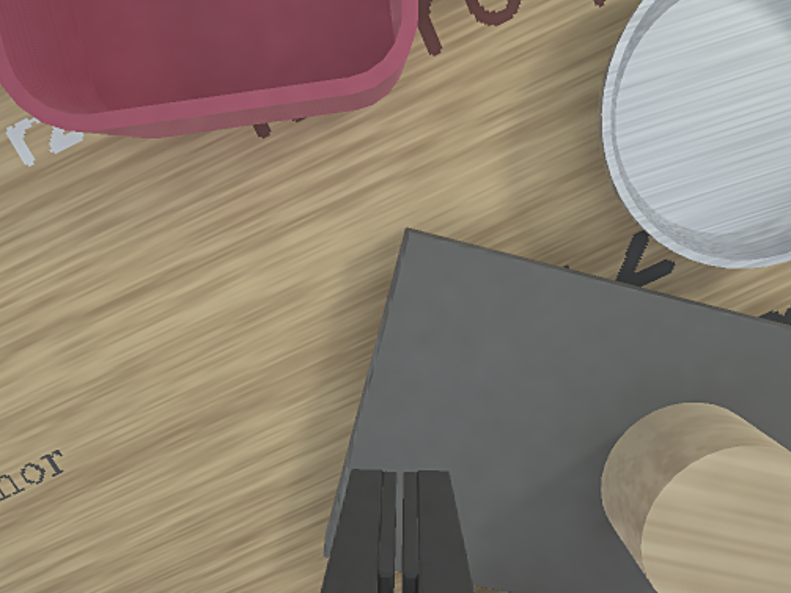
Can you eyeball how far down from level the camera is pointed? 77°.
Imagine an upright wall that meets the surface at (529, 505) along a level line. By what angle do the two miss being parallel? 90°.
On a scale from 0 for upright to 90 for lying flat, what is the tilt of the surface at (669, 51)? 90°.
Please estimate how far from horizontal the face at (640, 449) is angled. 90°.
